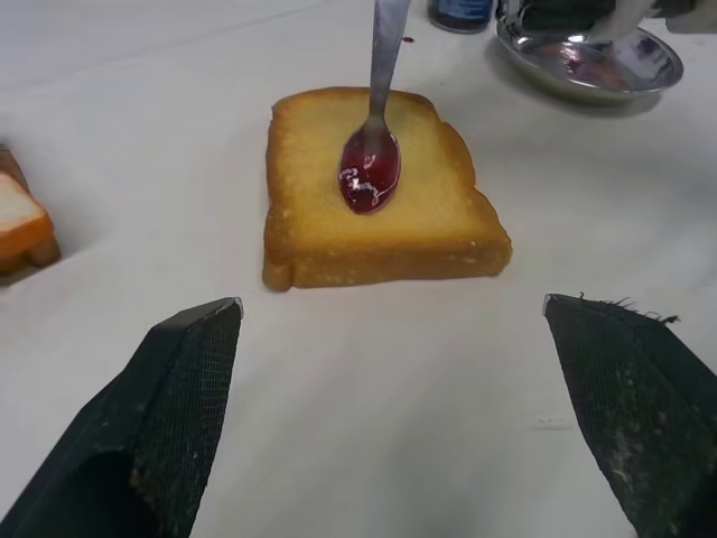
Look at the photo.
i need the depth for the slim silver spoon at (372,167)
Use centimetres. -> 20.5 centimetres
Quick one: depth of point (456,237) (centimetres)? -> 20.9 centimetres
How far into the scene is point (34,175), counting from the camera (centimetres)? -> 22.4 centimetres
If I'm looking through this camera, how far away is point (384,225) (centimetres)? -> 21.1 centimetres
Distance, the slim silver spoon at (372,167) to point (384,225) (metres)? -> 0.028 metres
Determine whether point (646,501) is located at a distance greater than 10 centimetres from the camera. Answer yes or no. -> no
